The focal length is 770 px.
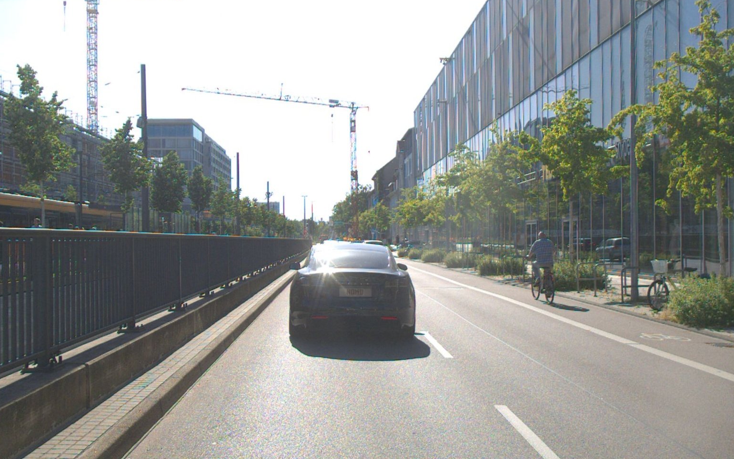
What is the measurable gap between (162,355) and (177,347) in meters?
0.85

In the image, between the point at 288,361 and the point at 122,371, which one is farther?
the point at 288,361

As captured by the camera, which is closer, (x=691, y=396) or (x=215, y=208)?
(x=691, y=396)

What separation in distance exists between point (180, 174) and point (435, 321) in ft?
105

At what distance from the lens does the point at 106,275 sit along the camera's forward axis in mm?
7227

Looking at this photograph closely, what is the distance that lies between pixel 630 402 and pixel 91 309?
5.01 m

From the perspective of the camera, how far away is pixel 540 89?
41.2m

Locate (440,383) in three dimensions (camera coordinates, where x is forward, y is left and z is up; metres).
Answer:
(8.00, -0.76, -1.53)

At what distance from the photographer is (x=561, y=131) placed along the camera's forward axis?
25.2 metres

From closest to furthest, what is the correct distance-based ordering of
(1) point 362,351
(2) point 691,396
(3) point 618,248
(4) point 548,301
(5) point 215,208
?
(2) point 691,396 < (1) point 362,351 < (4) point 548,301 < (3) point 618,248 < (5) point 215,208

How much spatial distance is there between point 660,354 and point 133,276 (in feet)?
22.7

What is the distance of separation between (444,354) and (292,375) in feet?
8.51

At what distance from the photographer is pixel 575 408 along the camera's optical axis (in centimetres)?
709

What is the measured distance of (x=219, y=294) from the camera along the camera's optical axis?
42.5 feet

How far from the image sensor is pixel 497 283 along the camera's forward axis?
2744 centimetres

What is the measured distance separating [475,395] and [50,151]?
20.0 metres

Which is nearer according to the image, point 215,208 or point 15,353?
point 15,353

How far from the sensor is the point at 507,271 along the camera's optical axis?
34.4 m

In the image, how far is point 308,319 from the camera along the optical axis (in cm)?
1096

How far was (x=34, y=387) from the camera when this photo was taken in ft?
16.5

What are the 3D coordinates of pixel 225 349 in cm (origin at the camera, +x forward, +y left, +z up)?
(1018, 189, -152)

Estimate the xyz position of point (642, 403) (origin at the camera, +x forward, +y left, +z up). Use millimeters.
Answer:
(7193, -2570, -1543)

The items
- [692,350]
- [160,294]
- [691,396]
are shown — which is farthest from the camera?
[692,350]
